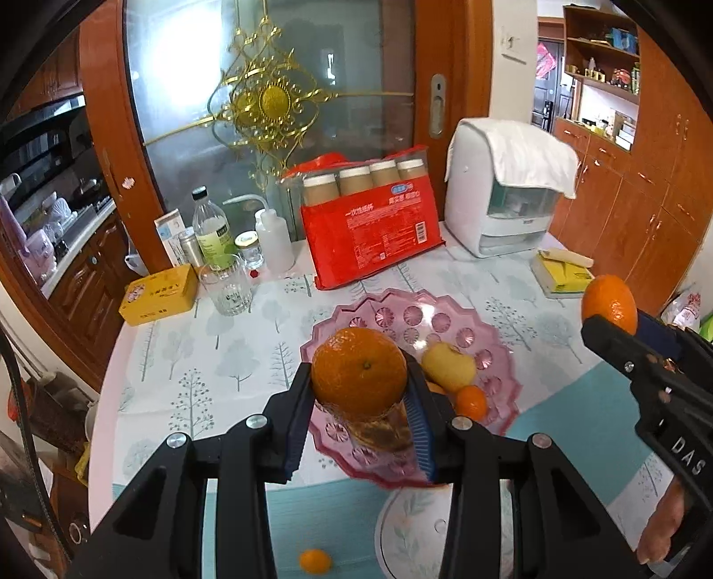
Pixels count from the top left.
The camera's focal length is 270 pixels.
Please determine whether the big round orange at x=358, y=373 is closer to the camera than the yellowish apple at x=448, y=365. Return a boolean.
True
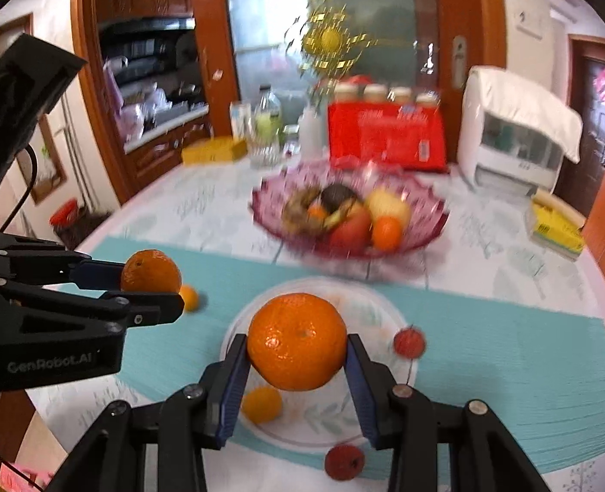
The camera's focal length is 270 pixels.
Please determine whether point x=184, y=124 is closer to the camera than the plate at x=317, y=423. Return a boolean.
False
